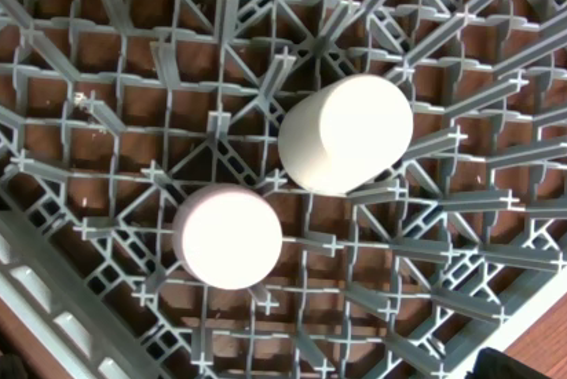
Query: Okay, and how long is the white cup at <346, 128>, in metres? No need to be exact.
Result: About 0.09 metres.
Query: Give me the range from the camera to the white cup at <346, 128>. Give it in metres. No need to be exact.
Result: It's 0.26 metres away.
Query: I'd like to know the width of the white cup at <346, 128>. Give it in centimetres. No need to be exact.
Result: Roughly 6 centimetres.
